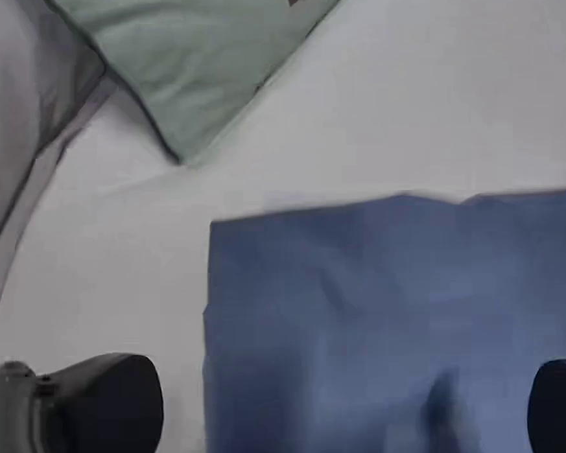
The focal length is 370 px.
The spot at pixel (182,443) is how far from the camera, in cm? About 18.0 centimeters.
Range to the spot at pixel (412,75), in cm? 25.2 centimeters.
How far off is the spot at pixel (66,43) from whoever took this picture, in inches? It's 9.6 inches away.
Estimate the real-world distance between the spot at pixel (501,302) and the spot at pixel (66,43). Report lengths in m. Around 0.359 meters.
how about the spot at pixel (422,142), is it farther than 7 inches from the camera yes
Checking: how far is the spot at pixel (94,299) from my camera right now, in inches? Its depth is about 8.8 inches.
